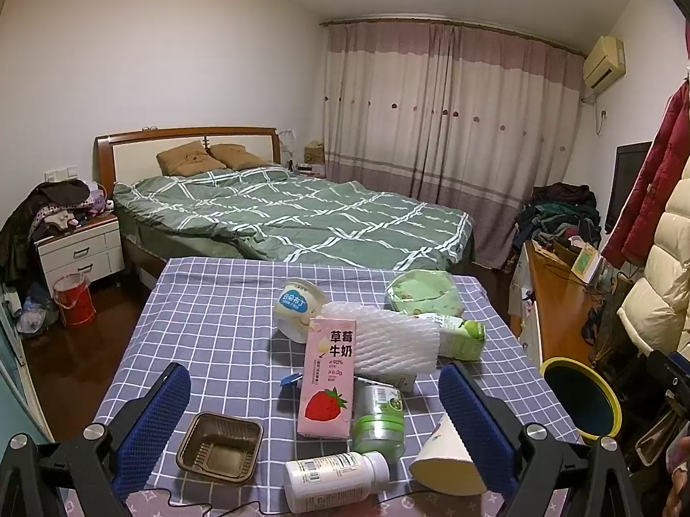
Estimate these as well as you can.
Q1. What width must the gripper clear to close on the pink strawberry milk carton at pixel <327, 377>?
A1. 5.1 centimeters.

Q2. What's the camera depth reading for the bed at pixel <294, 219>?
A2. 152.1 centimeters.

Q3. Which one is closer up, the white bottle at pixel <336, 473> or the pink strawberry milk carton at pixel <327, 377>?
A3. The white bottle.

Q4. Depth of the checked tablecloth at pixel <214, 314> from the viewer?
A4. 47.3 centimeters.

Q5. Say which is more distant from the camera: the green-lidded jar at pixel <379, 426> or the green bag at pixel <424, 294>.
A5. The green bag.

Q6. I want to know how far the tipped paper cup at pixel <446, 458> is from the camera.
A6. 21.3 centimeters.

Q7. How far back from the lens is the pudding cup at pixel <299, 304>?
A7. 39.7 centimeters.

